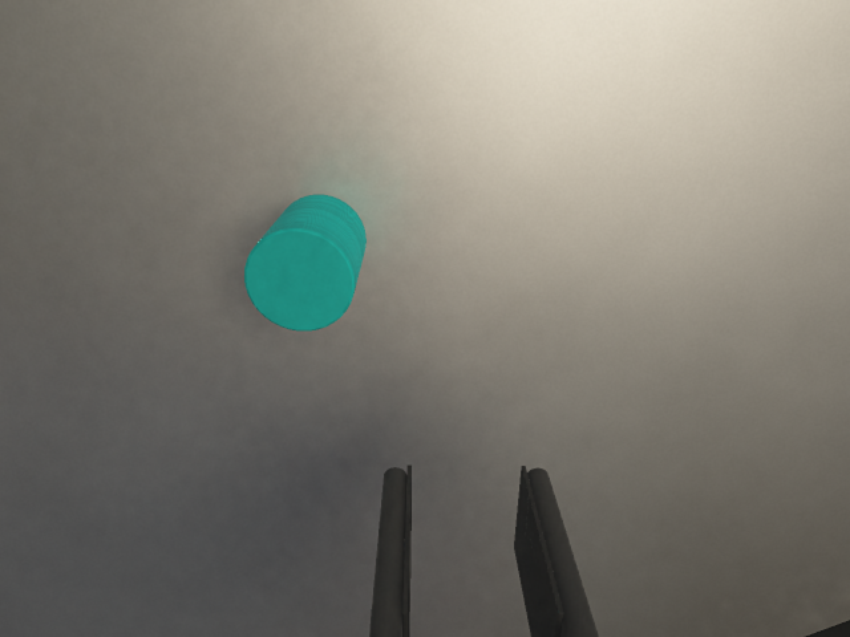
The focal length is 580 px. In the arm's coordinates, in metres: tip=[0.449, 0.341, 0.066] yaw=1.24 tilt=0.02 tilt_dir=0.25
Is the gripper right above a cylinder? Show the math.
Cylinder: at (307, 264)
Spot straight below the gripper: (449, 374)
Offset right in the image ≈ -0.034 m
Offset up in the image ≈ 0.047 m
Image right, in the arm's axes = (cos(yaw), sin(yaw)) = (cos(1.24), sin(1.24)) = (0.325, 0.946)
Image up, in the arm's axes = (-sin(yaw), cos(yaw)) = (-0.946, 0.325)
Move = offset right × image right + offset up × image up = -0.034 × (0.325, 0.946) + 0.047 × (-0.946, 0.325) = (-0.056, -0.017) m
New position = tip + move = (0.449, 0.341) + (-0.056, -0.017) = (0.393, 0.324) m
Distance to move = √((-0.056)² + (-0.017)²) = 0.059 m
Lined up (within 0.02 m)? 0.059 ≥ 0.02, so no
